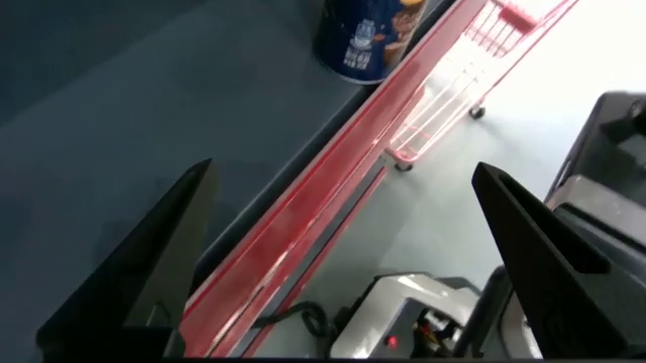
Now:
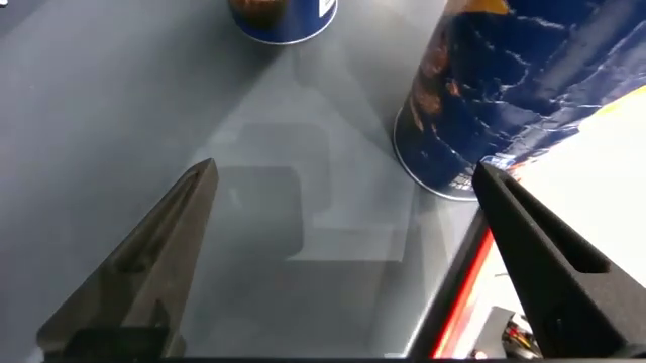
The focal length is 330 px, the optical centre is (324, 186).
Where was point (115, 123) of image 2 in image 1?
out of view
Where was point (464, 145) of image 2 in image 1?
[359, 9]
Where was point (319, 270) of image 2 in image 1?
[258, 89]
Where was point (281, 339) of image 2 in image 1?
[225, 120]
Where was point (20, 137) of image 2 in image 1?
out of view
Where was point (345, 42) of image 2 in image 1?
out of view
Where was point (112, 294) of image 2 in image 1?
on the gripper
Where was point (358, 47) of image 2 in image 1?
out of view
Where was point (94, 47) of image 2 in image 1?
out of view
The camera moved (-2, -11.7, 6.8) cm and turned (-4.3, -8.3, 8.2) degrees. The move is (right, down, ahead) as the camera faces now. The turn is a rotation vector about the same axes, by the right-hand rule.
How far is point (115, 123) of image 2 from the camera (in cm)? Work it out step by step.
Same point in image 1: out of view, so can't triangulate
Depth ≈ 18.7 cm
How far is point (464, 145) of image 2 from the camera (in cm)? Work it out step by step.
Same point in image 1: (359, 9)
Lens distortion: small
With the camera's turn undone = (359, 9) rotated by (4.3, 8.3, -8.2) degrees = (381, -36)
Parallax in y = -36 - 145 = -181 px
Pixels from centre = -36 - 186 = -222 px
Depth = (focal length * move down - pixels from centre * move ahead) / parallax = (330 * (-11.7) - (-222) * 6.8) / (-181) = (-3861 - (-1509.6)) / (-181) = -2351.4 / (-181) = 13.0 cm
